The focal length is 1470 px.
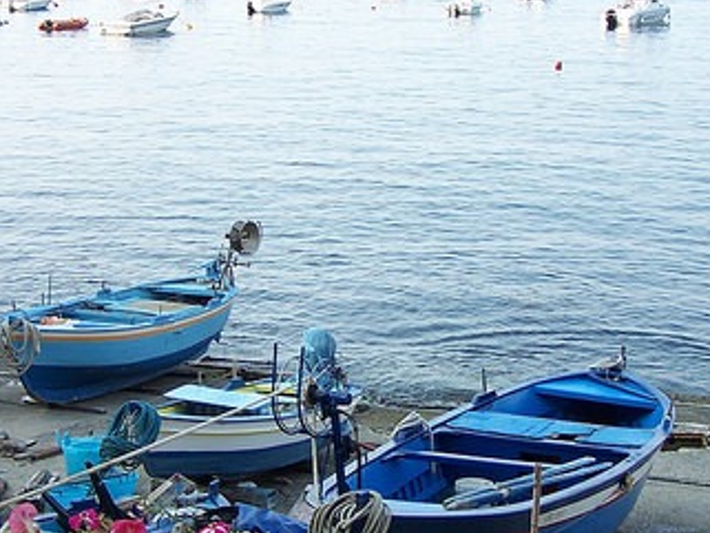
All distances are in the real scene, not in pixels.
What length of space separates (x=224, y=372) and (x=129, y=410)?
5753 millimetres

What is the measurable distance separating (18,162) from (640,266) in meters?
20.5

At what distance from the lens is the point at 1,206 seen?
36.6m

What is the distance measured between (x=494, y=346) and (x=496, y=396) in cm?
1081

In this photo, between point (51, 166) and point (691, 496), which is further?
point (51, 166)

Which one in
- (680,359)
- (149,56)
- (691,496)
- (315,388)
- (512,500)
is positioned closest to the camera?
(315,388)

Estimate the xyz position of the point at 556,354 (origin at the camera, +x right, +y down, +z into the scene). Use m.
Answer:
(3.36, 1.48, 24.47)

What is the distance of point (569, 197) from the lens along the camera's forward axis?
3768 cm

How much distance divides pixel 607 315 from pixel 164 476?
1396cm

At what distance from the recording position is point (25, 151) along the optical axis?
149 feet

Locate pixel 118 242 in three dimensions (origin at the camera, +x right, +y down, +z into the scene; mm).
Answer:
(-5311, -544, 32912)

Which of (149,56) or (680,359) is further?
(149,56)

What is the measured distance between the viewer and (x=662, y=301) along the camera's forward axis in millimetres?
27896

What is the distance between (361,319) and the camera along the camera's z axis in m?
26.6

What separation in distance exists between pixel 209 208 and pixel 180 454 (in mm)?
22404

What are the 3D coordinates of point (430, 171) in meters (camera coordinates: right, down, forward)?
(2.12, -2.68, 41.38)

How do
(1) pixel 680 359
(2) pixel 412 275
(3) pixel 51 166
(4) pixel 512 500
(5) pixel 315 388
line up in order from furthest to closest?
(3) pixel 51 166
(2) pixel 412 275
(1) pixel 680 359
(4) pixel 512 500
(5) pixel 315 388

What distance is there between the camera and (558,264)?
30720 millimetres

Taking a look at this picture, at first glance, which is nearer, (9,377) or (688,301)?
(9,377)

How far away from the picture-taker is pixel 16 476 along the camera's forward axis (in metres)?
14.6

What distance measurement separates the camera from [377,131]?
48.7 m

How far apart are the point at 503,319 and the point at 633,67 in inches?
1601

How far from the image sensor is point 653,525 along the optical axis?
13.8m
